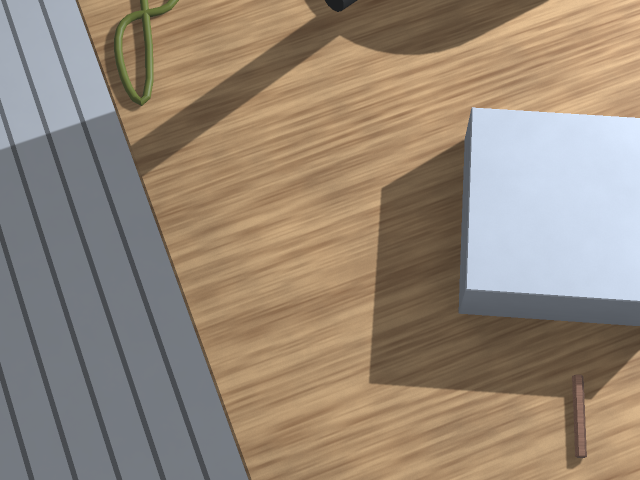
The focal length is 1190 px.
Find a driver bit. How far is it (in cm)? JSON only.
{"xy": [579, 416], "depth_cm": 83.0}
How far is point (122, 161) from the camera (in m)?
1.796
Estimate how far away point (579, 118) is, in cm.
87.0
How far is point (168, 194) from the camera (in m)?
0.907
